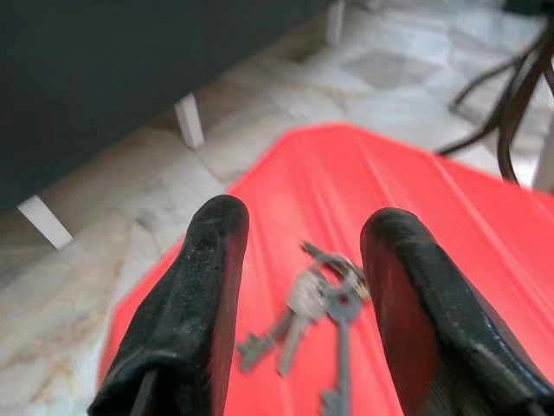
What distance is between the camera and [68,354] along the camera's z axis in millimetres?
606

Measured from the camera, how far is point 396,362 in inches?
3.11

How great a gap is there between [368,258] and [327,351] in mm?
94

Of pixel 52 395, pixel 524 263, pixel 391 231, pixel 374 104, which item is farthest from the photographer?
pixel 374 104

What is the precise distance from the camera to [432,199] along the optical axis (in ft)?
0.805

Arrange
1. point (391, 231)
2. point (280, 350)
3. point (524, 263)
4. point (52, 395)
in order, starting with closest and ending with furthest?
point (391, 231), point (280, 350), point (524, 263), point (52, 395)

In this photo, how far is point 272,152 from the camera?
28.0 centimetres

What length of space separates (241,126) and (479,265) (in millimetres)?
847

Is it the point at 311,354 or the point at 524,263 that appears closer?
the point at 311,354

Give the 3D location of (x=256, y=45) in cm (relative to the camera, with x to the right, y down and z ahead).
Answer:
(-5.3, -37.2, 82.1)

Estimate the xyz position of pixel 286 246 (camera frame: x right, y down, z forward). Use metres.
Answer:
(0.005, 0.026, 0.218)

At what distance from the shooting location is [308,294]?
0.191 m

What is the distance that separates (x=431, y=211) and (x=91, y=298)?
65.9 cm

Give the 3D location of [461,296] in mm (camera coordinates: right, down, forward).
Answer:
(32, 16, 62)

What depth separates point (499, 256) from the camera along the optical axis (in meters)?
0.215

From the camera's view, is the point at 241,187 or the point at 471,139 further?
the point at 471,139

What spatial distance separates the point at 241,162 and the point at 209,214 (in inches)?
32.37

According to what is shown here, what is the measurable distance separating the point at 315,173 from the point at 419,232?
0.184 metres

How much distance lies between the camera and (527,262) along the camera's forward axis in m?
0.213

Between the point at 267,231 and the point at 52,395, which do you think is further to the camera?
the point at 52,395

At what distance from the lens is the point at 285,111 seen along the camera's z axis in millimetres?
1035

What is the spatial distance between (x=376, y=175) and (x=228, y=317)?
0.213 meters

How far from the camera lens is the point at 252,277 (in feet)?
0.668
